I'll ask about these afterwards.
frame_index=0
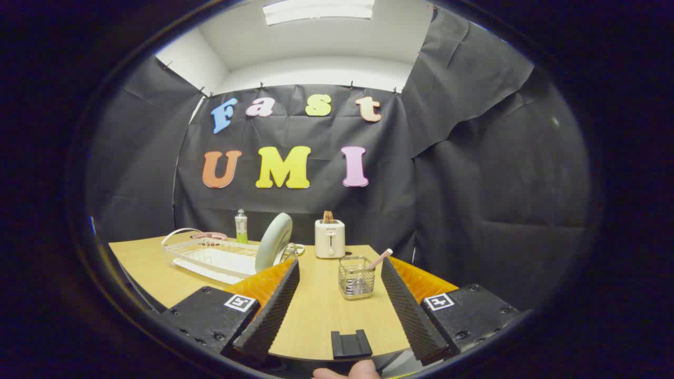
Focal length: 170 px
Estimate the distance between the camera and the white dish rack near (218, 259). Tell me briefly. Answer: Maybe 432 mm.
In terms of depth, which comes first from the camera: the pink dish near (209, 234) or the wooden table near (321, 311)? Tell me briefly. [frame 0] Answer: The wooden table is nearer the lens.
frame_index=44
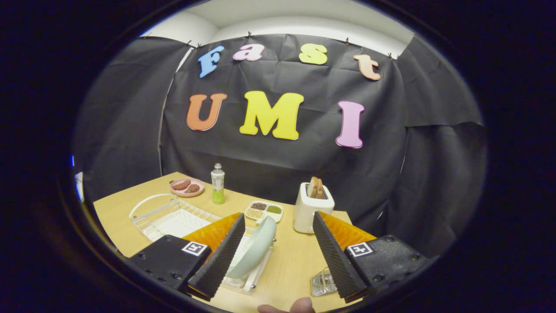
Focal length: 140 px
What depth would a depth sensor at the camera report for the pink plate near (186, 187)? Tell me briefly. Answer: It's about 634 mm away.
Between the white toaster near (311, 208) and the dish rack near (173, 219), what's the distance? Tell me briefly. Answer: About 507 mm.
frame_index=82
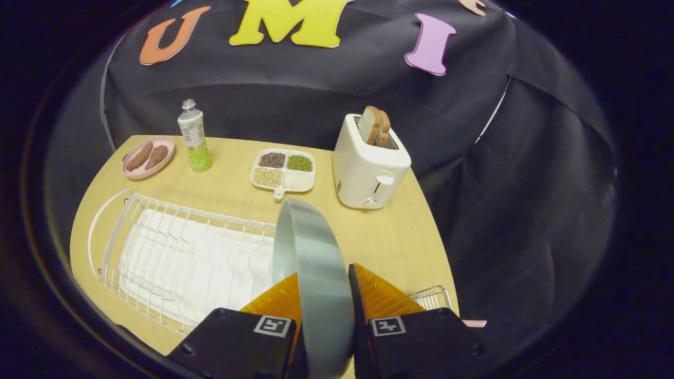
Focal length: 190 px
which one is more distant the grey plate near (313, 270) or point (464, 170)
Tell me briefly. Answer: point (464, 170)
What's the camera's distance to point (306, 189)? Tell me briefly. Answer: About 464 mm.
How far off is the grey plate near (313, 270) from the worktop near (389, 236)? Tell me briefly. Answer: It's about 365 mm.
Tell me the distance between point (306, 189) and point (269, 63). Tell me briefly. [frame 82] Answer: The distance is about 472 mm.
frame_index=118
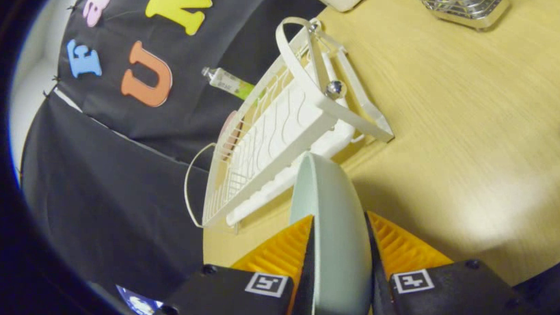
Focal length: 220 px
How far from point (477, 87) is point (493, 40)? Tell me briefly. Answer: About 69 mm, straight-line.
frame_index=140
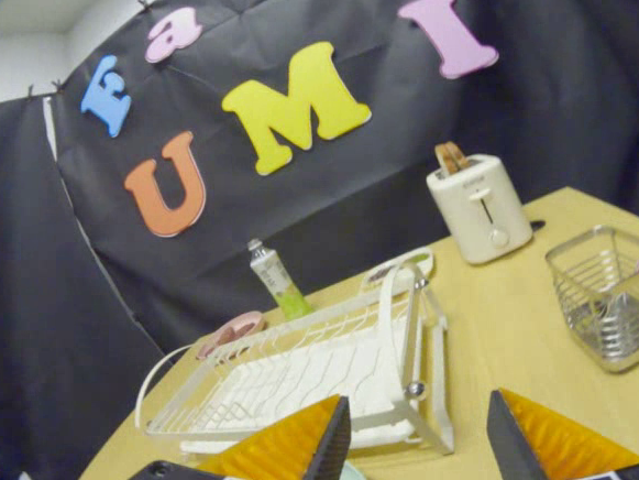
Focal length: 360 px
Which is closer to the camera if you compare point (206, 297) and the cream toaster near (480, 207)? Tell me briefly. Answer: It looks like the cream toaster near (480, 207) is nearer.
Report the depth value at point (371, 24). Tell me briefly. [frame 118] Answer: I'd estimate 289 mm.
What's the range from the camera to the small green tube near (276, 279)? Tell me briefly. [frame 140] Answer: I'd say 730 mm.
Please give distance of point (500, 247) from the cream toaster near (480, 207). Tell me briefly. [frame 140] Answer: They're about 80 mm apart.
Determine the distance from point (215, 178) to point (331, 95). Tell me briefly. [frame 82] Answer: Estimated: 452 mm.
